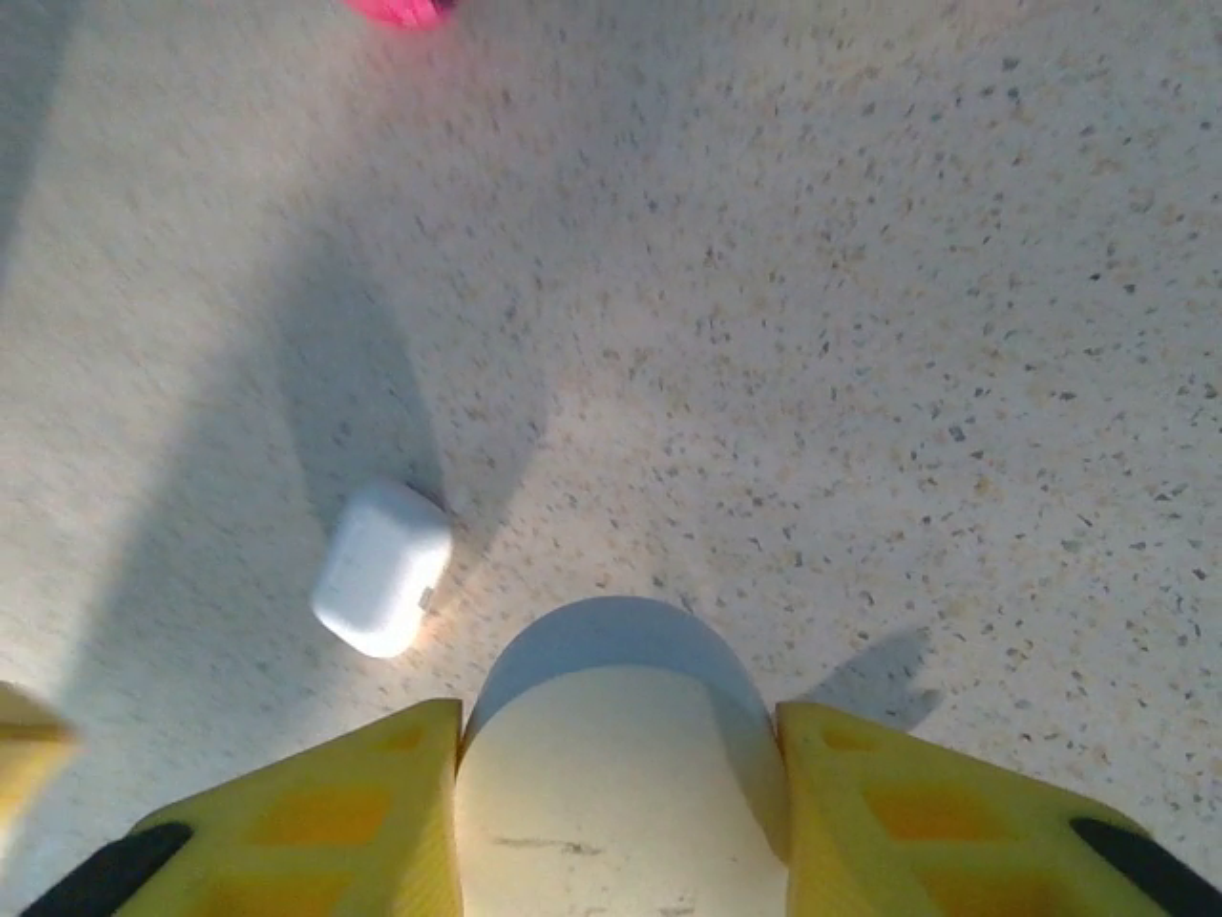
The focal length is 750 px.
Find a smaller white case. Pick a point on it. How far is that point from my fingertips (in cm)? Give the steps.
Where the fingertips would meet: at (624, 744), depth ≈ 9.3 cm
Smaller white case: at (392, 545), depth ≈ 25.6 cm
Forward = object depth - fingertip depth = 25.6 - 9.3 = 16.3 cm
Right of the fingertips ≈ -7.7 cm
Down from the fingertips ≈ -0.7 cm
Distance = √(forward² + right² + down²) = √(16.3² + (-7.7)² + (-0.7)²) = 18.0 cm
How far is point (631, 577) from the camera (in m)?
0.242
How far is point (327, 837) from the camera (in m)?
0.071
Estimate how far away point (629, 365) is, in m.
0.250
